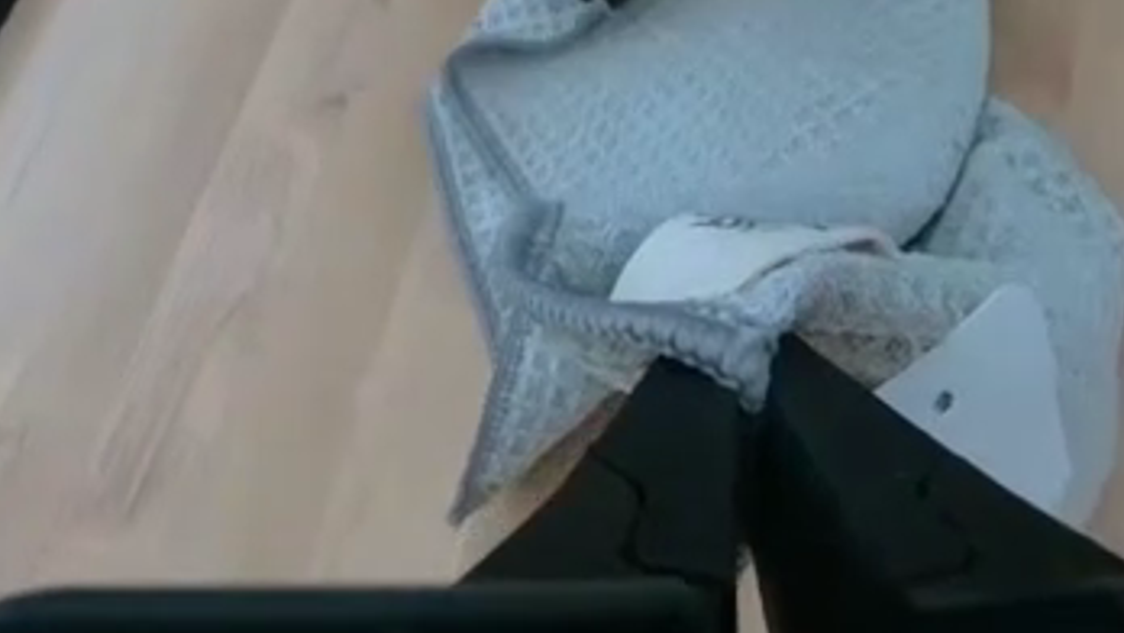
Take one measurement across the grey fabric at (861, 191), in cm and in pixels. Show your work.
True span ≈ 18.2 cm
Opposite edges: (443, 189), (1096, 193)
Apparent span = sqrt((1096 - 443)^2 + (193 - 189)^2) = 653 px
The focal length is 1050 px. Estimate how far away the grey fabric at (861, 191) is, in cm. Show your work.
Depth = focal length * true span / apparent span = 1050 * 18.2 / 653 = 29.3 cm
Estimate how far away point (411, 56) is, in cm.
36.7
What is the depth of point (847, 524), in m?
0.067
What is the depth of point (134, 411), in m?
0.332
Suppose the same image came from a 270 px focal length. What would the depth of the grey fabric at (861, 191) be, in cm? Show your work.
Depth = focal length * true span / apparent span = 270 * 18.2 / 653 = 7.5 cm
